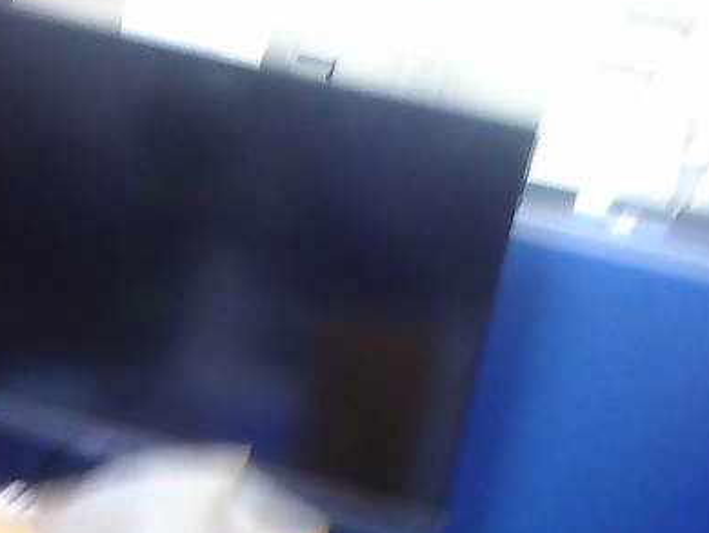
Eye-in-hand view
Looking through the camera, pixel (277, 362) is about 0.679 metres away.
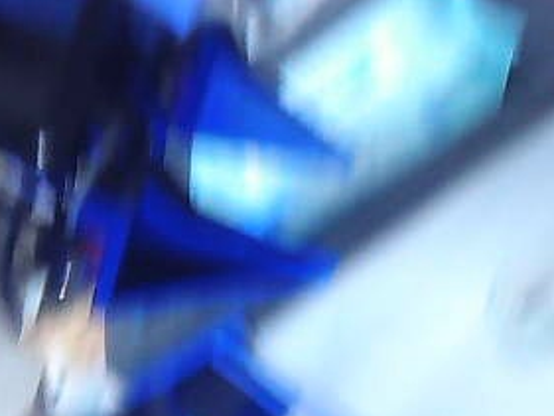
Looking through the camera, pixel (379, 403) is about 0.435 metres away.
